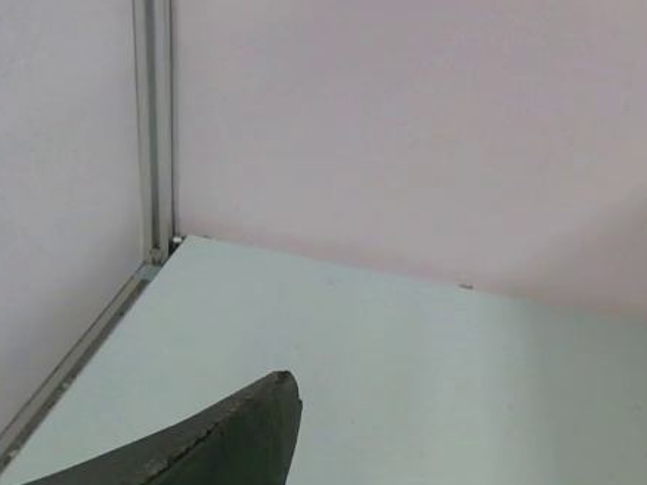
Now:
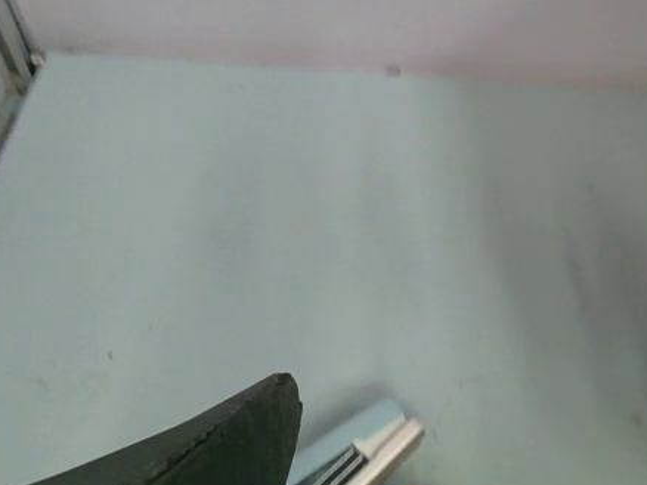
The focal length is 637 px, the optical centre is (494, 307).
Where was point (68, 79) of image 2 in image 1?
[200, 256]
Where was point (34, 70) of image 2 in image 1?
[173, 248]
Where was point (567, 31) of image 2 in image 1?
[622, 272]
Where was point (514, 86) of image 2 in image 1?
[571, 312]
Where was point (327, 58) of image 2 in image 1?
[413, 268]
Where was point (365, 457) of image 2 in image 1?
out of view
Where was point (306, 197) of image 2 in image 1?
[380, 377]
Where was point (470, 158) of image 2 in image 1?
[528, 366]
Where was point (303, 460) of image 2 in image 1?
out of view
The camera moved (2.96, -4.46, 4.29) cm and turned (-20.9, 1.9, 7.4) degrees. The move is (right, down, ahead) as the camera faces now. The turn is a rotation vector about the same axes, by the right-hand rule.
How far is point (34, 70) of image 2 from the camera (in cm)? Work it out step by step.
Match in image 1: (173, 248)
Lens distortion: too large to triangulate
Estimated depth ≈ 63.4 cm
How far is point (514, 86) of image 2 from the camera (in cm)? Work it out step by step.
Match in image 1: (571, 312)
Lens distortion: small
Without the rotation = (571, 312) rotated by (20.9, -1.9, -7.4) degrees = (538, 61)
Disparity in y = 61 - 86 = -25 px
Pixels from centre = 61 - 307 = -246 px
Depth = (focal length × move down - pixels from centre × move ahead) / disparity = (637 × (-4.46) - (-246) × 4.29) / (-25) = (-2841.02 - (-1055.34)) / (-25) = -1785.68 / (-25) = 71.4 cm
